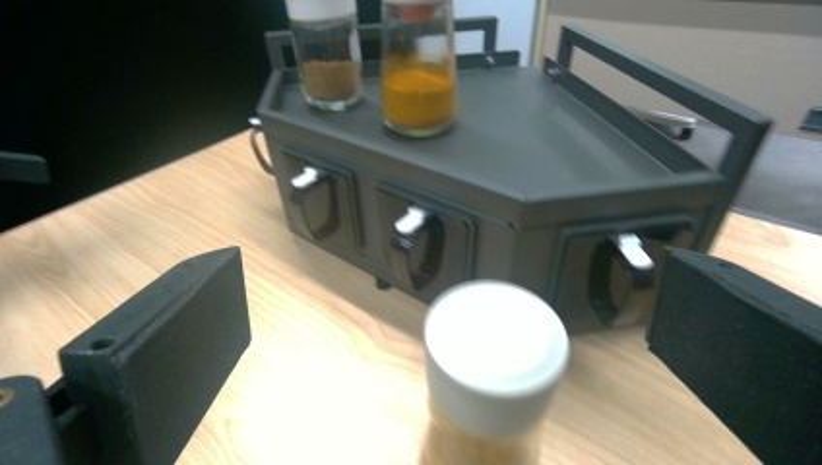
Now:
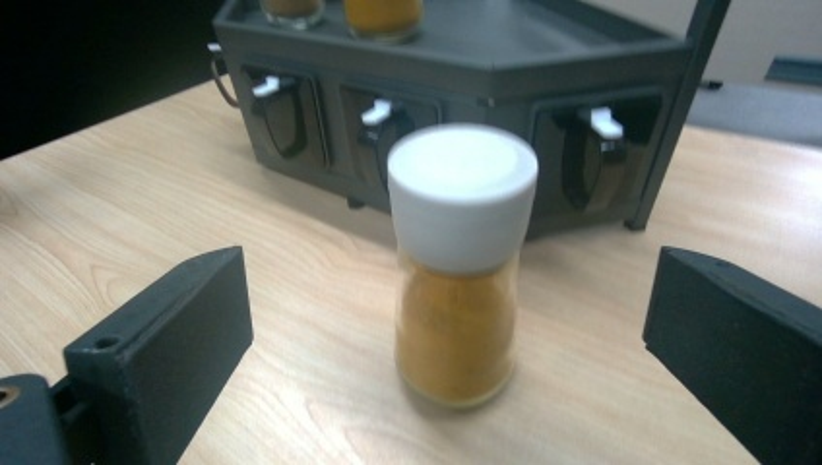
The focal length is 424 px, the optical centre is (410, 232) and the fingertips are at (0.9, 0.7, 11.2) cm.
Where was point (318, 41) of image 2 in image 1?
[356, 144]
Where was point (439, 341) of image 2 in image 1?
out of view
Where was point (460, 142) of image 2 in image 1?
[488, 302]
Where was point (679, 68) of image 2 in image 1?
[709, 198]
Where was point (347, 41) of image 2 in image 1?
[384, 148]
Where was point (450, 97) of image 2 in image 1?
[482, 215]
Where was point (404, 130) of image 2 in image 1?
[435, 235]
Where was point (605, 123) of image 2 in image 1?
[634, 254]
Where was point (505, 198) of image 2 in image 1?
[533, 392]
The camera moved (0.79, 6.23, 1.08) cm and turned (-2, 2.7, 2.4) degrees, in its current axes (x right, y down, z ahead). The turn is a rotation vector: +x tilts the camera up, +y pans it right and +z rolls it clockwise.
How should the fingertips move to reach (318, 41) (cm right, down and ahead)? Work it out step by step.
Match in image 1: (356, 144)
Lens distortion: small
Corrected for the turn = (356, 144) rotated by (2, -2.7, -2.4) degrees = (331, 131)
Disparity in y = 131 - 41 = 90 px
Pixels from centre = 131 - 232 = -101 px
Depth = (focal length * move down - pixels from centre * move ahead) / disparity = (424 * 6.23 - (-101) * 1.08) / 90 = (2641.52 - (-109.08)) / 90 = 2750.6 / 90 = 30.6 cm
Right of the camera = (x - centre x) * depth / focal length = (318 - 410) * 30.6 / 424 = -6.6 cm
Down from the camera = (y - centre y) * depth / focal length = (41 - 232) * 30.6 / 424 = -13.8 cm
From the fingertips = (right, down, depth) - fingertips = (-6.6, -13.8, 30.6) - (0.9, 0.7, 11.2) = (-7.5, -14.5, 19.4) cm
Between the fingers? no
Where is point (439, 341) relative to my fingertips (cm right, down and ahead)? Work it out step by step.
Match in image 1: out of view, so can't triangulate
Depth: about 20.0 cm
Right of the camera = (x - centre x) * depth / focal length = (439 - 410) * 20.0 / 424 = 1.4 cm
Down from the camera = (y - centre y) * depth / focal length = (341 - 232) * 20.0 / 424 = 5.1 cm
From the fingertips = (right, down, depth) - fingertips = (1.4, 5.1, 20.0) - (0.9, 0.7, 11.2) = (0.5, 4.4, 8.8) cm
Between the fingers? no
